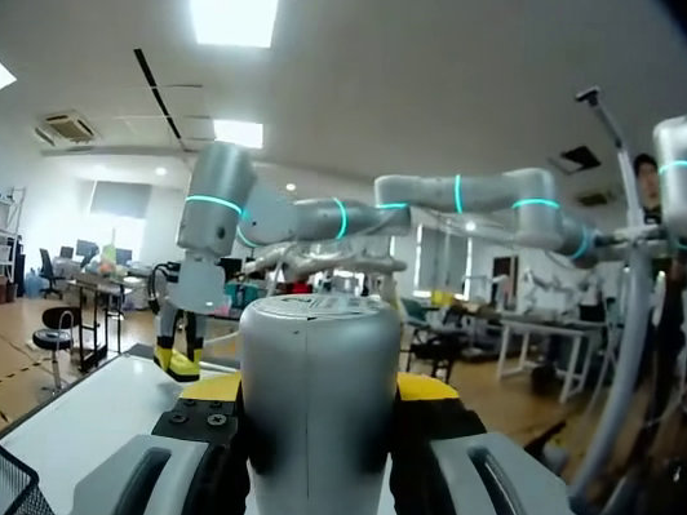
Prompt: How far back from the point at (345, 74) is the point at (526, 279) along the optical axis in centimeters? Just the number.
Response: 121

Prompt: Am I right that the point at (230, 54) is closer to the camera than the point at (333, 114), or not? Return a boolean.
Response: true

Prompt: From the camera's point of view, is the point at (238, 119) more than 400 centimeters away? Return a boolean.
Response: false

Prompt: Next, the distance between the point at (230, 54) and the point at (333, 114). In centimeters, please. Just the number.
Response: 122

